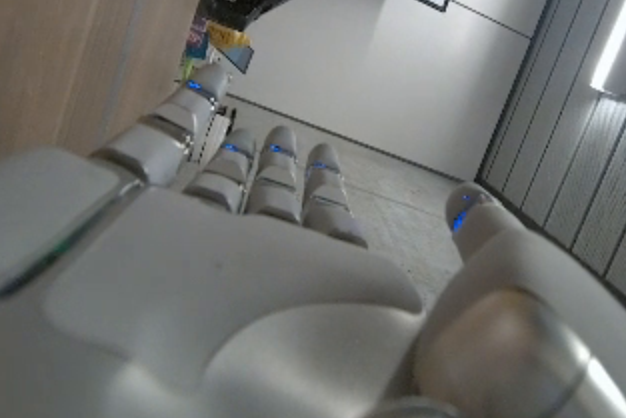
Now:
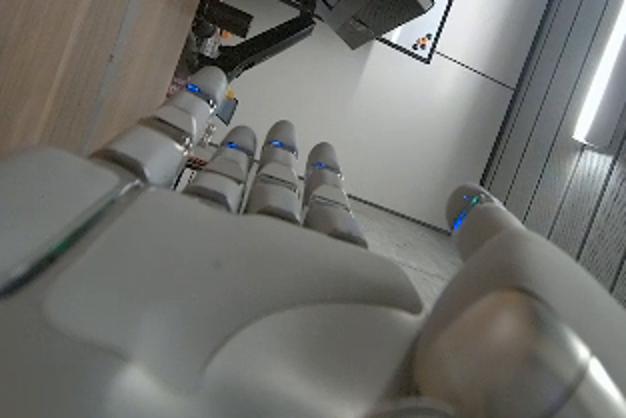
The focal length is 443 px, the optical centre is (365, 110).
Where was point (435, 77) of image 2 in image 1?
[450, 25]
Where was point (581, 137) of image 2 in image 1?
[598, 84]
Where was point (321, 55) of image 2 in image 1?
[336, 1]
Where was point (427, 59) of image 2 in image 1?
[442, 6]
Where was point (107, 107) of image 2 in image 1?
[138, 34]
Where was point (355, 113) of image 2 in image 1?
[369, 63]
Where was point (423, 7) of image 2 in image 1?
out of view
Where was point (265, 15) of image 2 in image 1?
out of view
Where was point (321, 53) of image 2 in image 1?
out of view
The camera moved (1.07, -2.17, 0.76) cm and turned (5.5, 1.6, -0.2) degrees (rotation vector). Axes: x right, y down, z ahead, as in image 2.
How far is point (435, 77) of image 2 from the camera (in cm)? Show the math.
Same point in image 1: (450, 25)
Lens distortion: small
With the camera's turn undone = (450, 25) rotated by (-5.5, -1.6, 0.2) degrees = (436, 69)
Disparity in y = 69 - 77 = -8 px, too small to triangulate
Estimated depth: about 254.7 cm
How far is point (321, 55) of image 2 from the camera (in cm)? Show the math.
Same point in image 1: (336, 1)
Lens distortion: small, but non-square pixels can throw off triangulation
Estimated depth: about 239.4 cm
